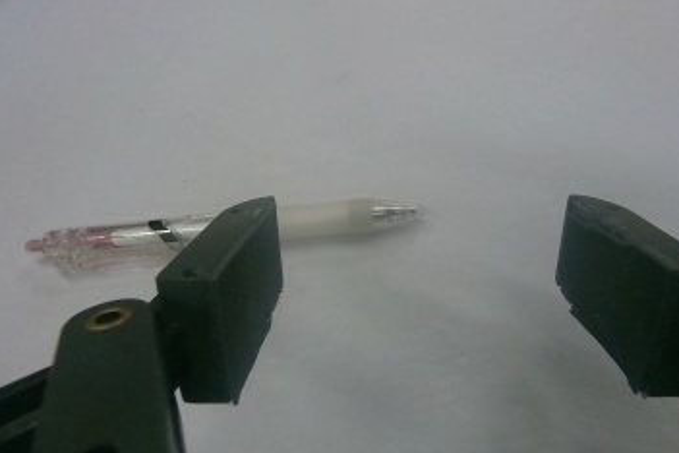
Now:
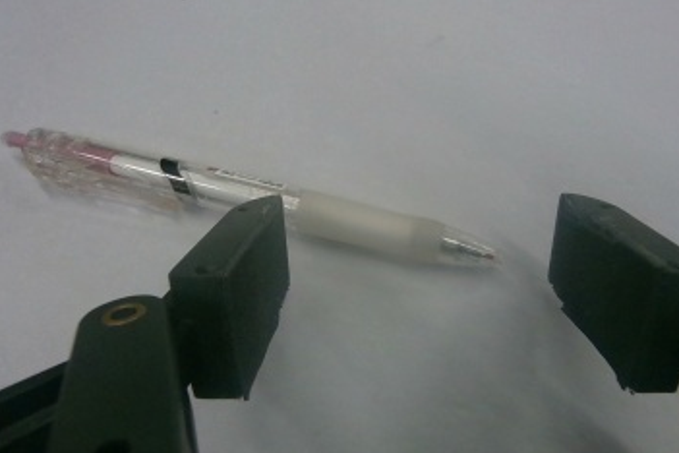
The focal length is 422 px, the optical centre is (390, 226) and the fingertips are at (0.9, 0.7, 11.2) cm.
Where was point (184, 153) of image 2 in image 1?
[165, 215]
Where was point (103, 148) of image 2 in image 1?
[102, 229]
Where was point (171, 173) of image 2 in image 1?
[159, 229]
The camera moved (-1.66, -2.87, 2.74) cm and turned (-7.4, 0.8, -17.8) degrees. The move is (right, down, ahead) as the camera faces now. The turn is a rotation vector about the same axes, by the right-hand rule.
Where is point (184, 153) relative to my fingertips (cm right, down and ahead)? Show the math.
Same point in image 1: (165, 215)
Lens distortion: small
Corrected for the turn = (165, 215) rotated by (7.4, -0.8, 17.8) degrees = (175, 89)
Shift in y = 89 - 153 = -64 px
Pixels from centre = 89 - 226 = -137 px
Depth = (focal length × move down - pixels from centre × move ahead) / shift = (422 × (-2.87) - (-137) × 2.74) / (-64) = (-1211.14 - (-375.38)) / (-64) = -835.76 / (-64) = 13.1 cm
Right of the camera = (x - centre x) × depth / focal length = (184 - 390) × 13.1 / 422 = -6.4 cm
Down from the camera = (y - centre y) × depth / focal length = (153 - 226) × 13.1 / 422 = -2.3 cm
Offset = (right, down, depth) - fingertips = (-6.4, -2.3, 13.1) - (0.9, 0.7, 11.2) = (-7.3, -3.0, 1.9) cm
Would closing now pinch that exact spot? no
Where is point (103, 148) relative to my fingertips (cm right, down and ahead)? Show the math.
Same point in image 1: (102, 229)
Lens distortion: small
Corrected for the turn = (102, 229) rotated by (7.4, -0.8, 17.8) degrees = (109, 83)
Shift in y = 83 - 148 = -65 px
Pixels from centre = 83 - 226 = -143 px
Depth = (focal length × move down - pixels from centre × move ahead) / shift = (422 × (-2.87) - (-143) × 2.74) / (-65) = (-1211.14 - (-391.82)) / (-65) = -819.32 / (-65) = 12.6 cm
Right of the camera = (x - centre x) × depth / focal length = (103 - 390) × 12.6 / 422 = -8.6 cm
Down from the camera = (y - centre y) × depth / focal length = (148 - 226) × 12.6 / 422 = -2.3 cm
Offset = (right, down, depth) - fingertips = (-8.6, -2.3, 12.6) - (0.9, 0.7, 11.2) = (-9.5, -3.0, 1.4) cm
Would closing now pinch that exact spot? no
